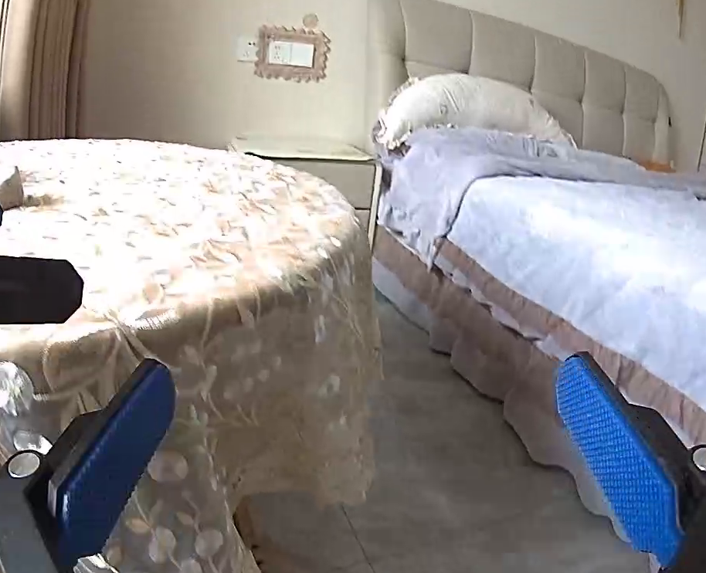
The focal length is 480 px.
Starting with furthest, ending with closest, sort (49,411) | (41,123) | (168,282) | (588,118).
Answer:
(588,118) → (41,123) → (168,282) → (49,411)

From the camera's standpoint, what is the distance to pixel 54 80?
42.86 inches

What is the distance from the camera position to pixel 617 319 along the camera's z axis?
2.328 ft

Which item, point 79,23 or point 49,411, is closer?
point 49,411

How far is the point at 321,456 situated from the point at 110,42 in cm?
161.2

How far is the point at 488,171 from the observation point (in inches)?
45.88

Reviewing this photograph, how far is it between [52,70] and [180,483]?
1.318 m

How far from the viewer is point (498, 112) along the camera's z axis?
1614 mm

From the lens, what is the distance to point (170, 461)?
25.0cm

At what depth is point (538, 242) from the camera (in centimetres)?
89.5

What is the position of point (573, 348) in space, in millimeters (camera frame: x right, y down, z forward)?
(401, 122, 802)

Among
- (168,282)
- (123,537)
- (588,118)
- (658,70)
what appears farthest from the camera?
(658,70)

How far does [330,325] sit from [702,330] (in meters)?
0.554

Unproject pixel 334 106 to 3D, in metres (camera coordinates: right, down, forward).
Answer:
(-0.076, -0.689, 1.742)

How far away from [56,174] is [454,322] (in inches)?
38.11

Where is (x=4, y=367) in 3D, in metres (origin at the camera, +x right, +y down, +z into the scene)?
(-0.166, 0.044, 0.180)

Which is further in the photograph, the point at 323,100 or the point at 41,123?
the point at 323,100

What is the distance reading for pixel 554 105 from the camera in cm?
191.2

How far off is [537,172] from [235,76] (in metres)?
1.104

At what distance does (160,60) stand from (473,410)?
1.505 m

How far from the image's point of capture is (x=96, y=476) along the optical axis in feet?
0.244

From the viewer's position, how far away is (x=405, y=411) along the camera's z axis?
105.3 cm

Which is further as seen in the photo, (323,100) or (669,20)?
(669,20)
